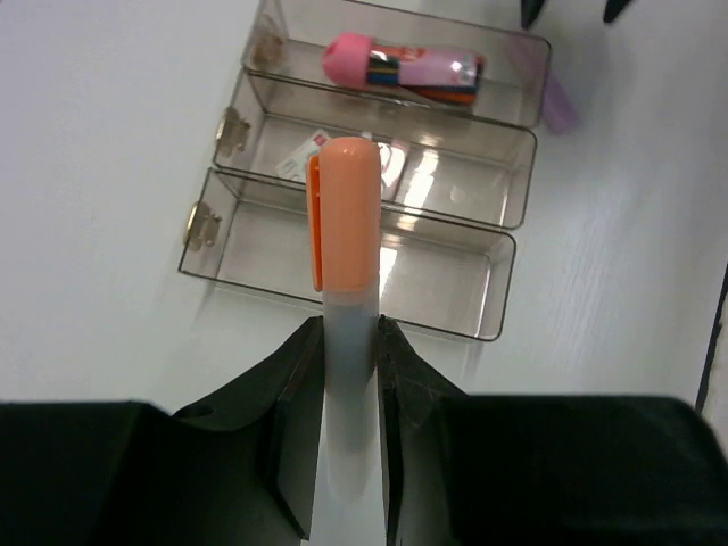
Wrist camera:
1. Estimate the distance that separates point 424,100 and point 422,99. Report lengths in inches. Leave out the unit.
0.1
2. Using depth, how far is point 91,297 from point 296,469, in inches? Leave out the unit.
13.3
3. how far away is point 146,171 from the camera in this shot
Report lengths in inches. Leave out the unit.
15.2
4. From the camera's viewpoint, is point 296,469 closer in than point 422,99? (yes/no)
yes
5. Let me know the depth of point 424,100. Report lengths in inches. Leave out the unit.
14.7
